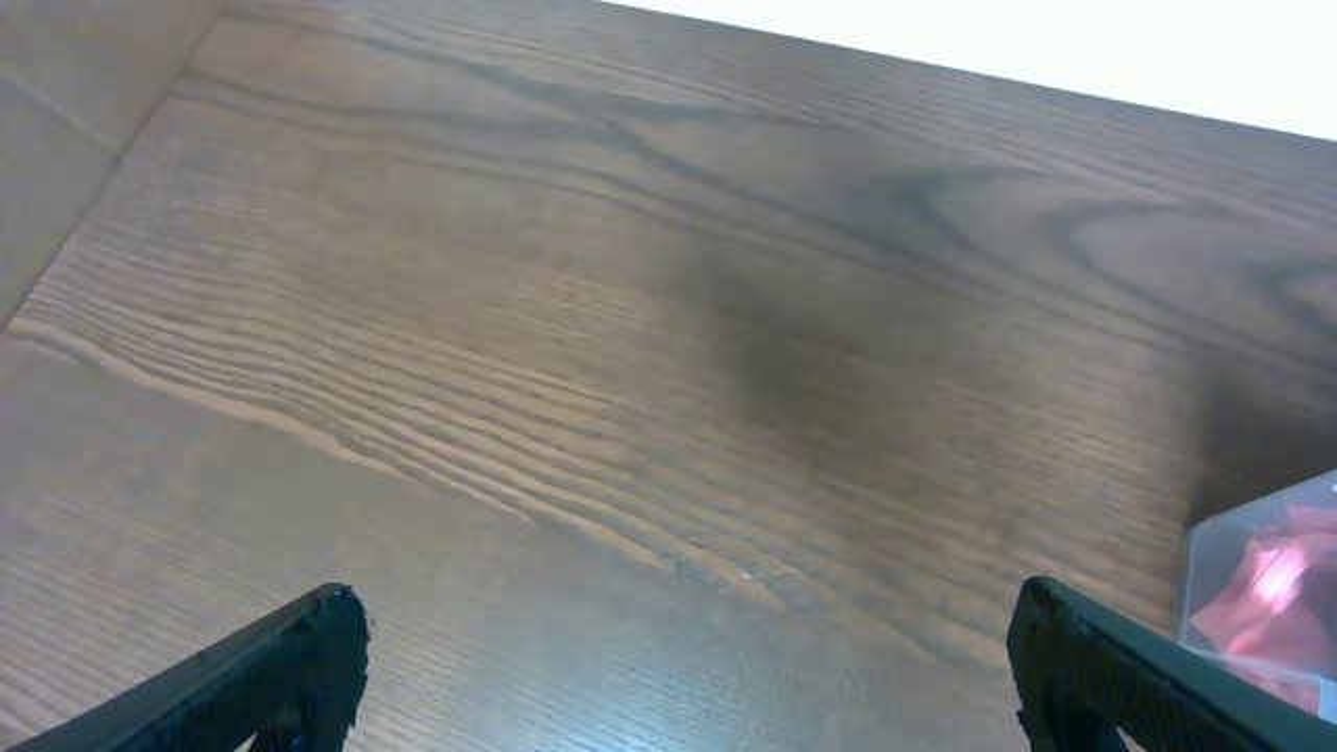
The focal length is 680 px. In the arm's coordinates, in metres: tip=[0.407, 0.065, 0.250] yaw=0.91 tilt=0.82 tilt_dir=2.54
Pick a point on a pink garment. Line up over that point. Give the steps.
Pink garment: at (1260, 623)
Going straight down, the gripper lands at: (701, 627)
Offset right in the picture: about 0.225 m
Offset up in the picture: about 0.002 m
Picture right, in the arm's axes = (cos(yaw), sin(yaw)) = (cos(0.91), sin(0.91)) = (0.614, 0.790)
Picture up, in the arm's axes = (-sin(yaw), cos(yaw)) = (-0.790, 0.614)
Move = offset right * picture right + offset up * picture up = 0.225 * (0.614, 0.790) + 0.002 * (-0.790, 0.614) = (0.137, 0.179) m
Target = tip + move = (0.407, 0.065) + (0.137, 0.179) = (0.544, 0.244) m
Length of the move = sqrt(0.137^2 + 0.179^2) = 0.225 m
Already lined up (within 0.02 m)? 0.225 >= 0.02, so no
